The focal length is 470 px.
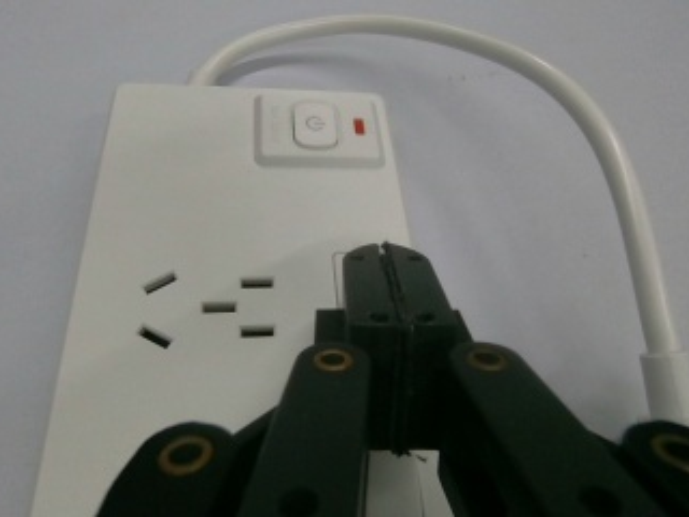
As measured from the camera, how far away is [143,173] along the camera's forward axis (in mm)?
126

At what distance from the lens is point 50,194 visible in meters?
0.14

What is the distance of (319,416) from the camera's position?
6.1 cm

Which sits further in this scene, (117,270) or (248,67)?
(248,67)

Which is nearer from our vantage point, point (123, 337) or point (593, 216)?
point (123, 337)

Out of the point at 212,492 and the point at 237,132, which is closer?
the point at 212,492

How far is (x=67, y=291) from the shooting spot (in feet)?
0.43

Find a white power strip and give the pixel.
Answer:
[233, 268]

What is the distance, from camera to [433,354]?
3.09 inches

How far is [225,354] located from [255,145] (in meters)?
0.06

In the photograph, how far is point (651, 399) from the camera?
0.376 feet

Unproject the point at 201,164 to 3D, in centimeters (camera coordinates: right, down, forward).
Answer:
(-4.0, -2.6, 13.0)

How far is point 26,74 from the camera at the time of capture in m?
0.17

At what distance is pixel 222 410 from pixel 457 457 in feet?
0.17

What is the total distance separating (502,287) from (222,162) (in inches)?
3.79

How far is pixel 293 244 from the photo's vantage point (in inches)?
4.79

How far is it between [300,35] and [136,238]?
0.11 m

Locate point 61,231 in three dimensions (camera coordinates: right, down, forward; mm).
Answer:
(-87, -8, 139)
